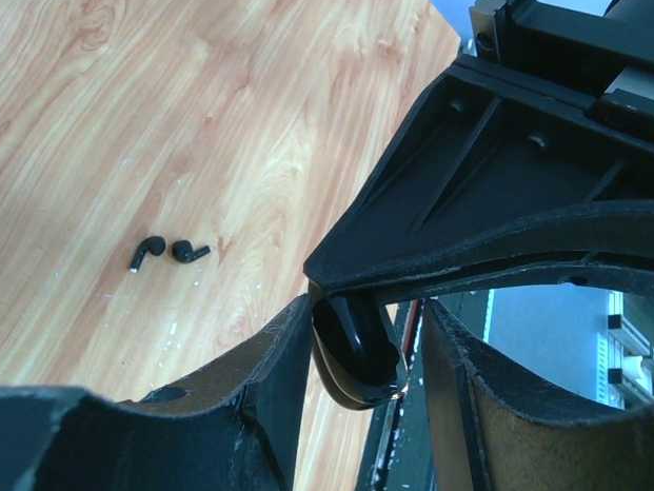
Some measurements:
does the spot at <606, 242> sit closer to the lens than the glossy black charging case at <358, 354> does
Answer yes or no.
yes
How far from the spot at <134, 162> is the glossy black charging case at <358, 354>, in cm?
approx. 28 centimetres
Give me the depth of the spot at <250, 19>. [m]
approx. 0.45 metres
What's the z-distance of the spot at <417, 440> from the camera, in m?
approx. 0.47 metres
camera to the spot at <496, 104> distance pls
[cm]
approx. 13 centimetres
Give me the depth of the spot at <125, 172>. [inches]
approx. 14 inches
